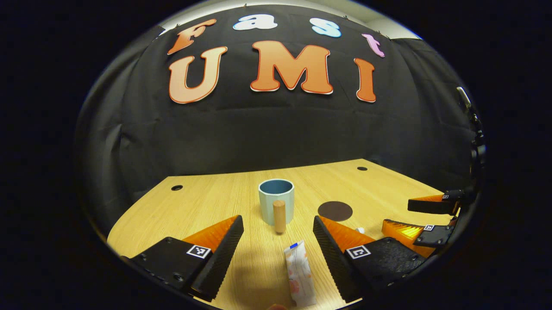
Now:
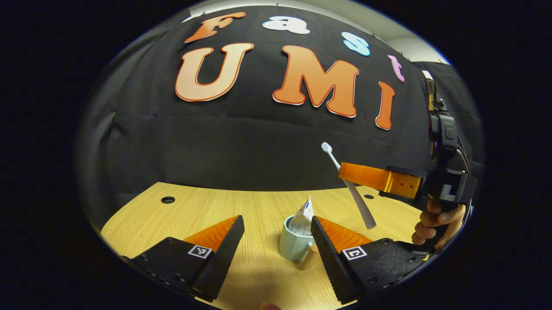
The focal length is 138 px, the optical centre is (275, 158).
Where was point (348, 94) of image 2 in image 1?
[322, 74]
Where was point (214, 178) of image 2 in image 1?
[215, 163]
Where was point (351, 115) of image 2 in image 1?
[328, 92]
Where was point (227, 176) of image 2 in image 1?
[225, 160]
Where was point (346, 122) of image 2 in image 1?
[324, 99]
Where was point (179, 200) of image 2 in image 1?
[187, 184]
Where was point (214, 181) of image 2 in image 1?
[216, 165]
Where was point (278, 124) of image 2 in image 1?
[259, 110]
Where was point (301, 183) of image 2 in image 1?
[291, 160]
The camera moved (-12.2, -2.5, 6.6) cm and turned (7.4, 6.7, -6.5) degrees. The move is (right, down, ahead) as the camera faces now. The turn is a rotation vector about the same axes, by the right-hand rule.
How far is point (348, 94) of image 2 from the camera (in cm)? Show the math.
Same point in image 1: (322, 74)
Lens distortion: too large to triangulate
Estimated depth: about 50.1 cm
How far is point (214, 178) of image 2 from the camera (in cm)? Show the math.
Same point in image 1: (215, 163)
Lens distortion: small
Corrected for the turn = (215, 163) rotated by (-7.4, -6.7, 6.5) degrees = (193, 174)
Shift in x = 193 - 214 = -21 px
Pixels from centre = 193 - 275 = -82 px
Depth = (focal length * move right - pixels from centre * move ahead) / shift = (138 * (-12.2) - (-82) * 6.6) / (-21) = (-1683.6 - (-541.2)) / (-21) = -1142.4 / (-21) = 54.4 cm
